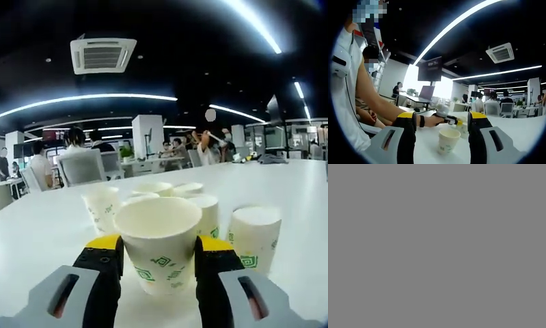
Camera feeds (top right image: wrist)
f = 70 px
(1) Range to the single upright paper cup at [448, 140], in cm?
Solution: 16.0cm.
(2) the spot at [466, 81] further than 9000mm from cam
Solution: No.
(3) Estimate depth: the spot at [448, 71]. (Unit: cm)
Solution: 529.4cm.
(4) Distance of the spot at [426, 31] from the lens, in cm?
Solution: 222.1cm.
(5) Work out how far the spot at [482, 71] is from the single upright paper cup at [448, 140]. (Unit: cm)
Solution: 487.4cm.
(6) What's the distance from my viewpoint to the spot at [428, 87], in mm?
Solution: 1212mm.
